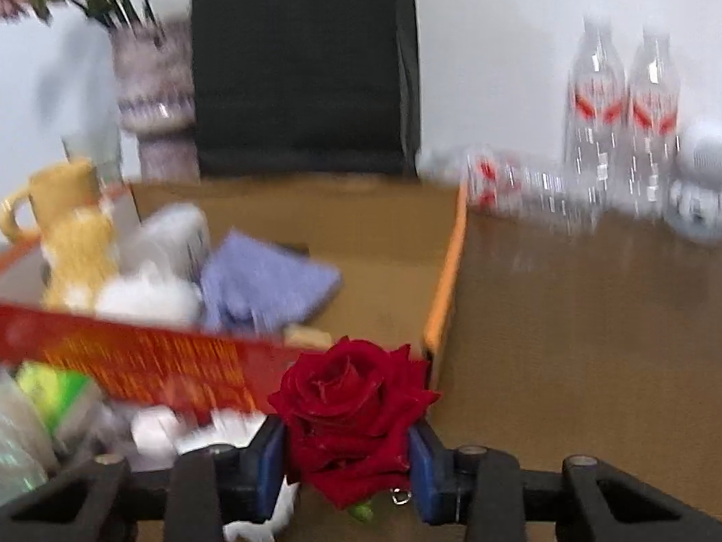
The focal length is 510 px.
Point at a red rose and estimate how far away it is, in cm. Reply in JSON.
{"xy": [353, 402], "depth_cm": 13.3}
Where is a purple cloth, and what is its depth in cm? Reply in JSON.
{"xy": [264, 279], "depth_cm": 37.8}
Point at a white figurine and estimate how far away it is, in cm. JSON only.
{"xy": [705, 176], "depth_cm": 44.9}
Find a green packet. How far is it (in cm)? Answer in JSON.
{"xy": [55, 389], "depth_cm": 26.4}
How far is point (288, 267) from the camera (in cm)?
40.7
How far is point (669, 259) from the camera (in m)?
0.430
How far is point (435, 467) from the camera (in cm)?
10.1
